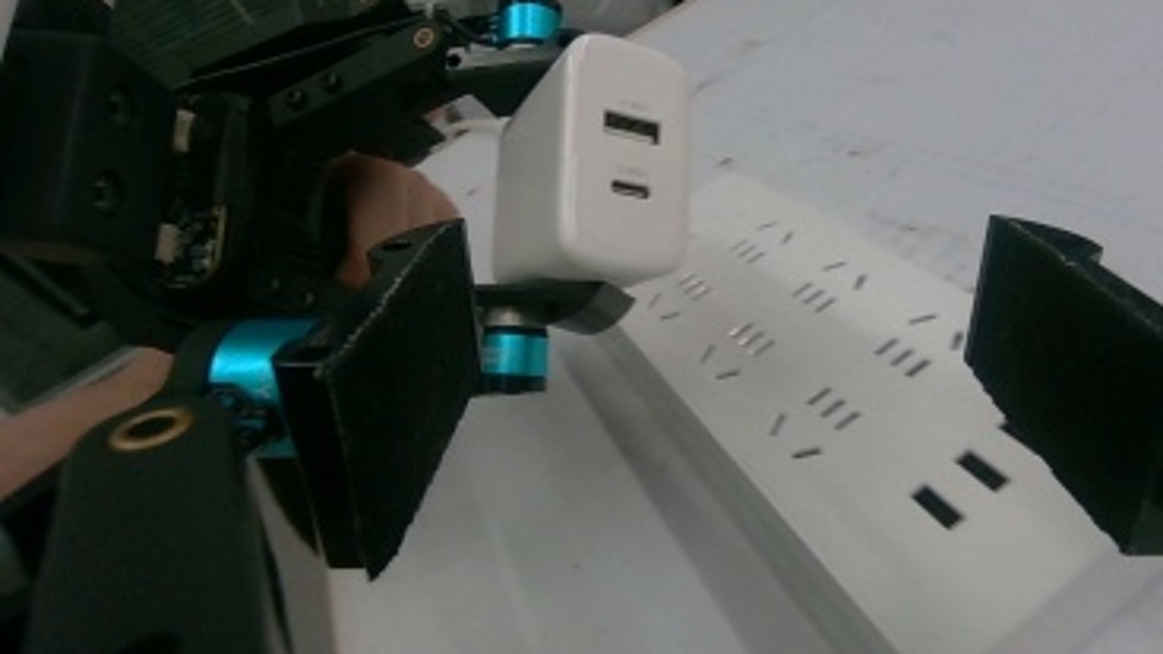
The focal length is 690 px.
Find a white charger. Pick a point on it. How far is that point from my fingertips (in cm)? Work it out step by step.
Where the fingertips would meet: pixel (723, 336), depth ≈ 11.2 cm
White charger: pixel (592, 153), depth ≈ 12.9 cm
Ahead = object depth - fingertip depth = 12.9 - 11.2 = 1.7 cm
Right of the fingertips ≈ -2.3 cm
Down from the fingertips ≈ -3.3 cm
Total distance = sqrt(ahead^2 + right^2 + down^2) = sqrt(1.7^2 + (-2.3)^2 + (-3.3)^2) = 4.4 cm
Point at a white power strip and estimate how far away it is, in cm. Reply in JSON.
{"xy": [955, 573], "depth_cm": 14.4}
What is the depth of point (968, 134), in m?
0.319
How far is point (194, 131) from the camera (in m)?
0.161
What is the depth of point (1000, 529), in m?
0.147
